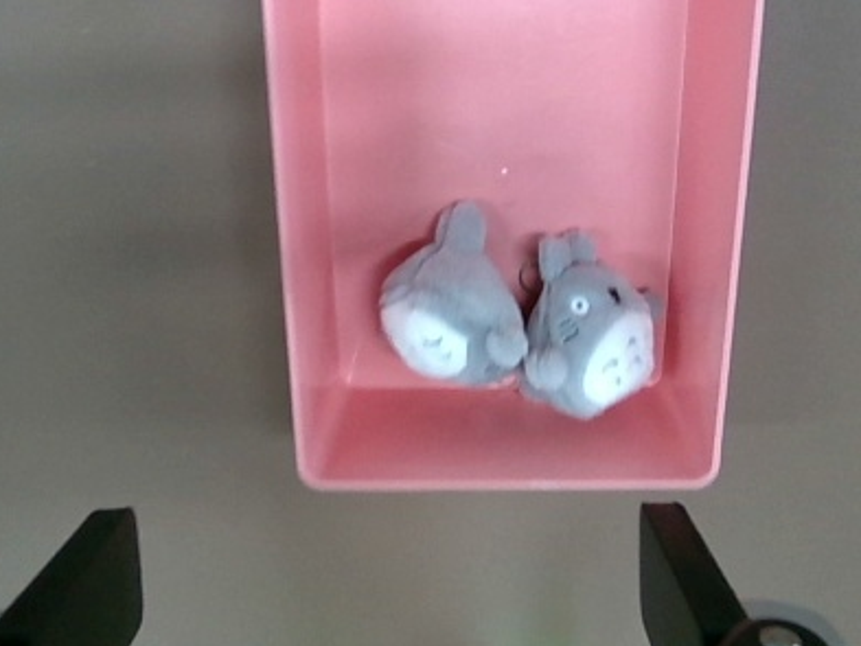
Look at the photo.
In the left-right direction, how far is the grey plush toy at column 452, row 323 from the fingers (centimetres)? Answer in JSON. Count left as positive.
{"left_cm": -1.8}
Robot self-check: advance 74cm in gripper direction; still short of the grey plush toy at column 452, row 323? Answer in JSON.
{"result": false}
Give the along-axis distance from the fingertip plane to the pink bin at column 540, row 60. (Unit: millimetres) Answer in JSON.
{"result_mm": 362}
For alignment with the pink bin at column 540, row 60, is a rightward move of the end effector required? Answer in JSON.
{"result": true}
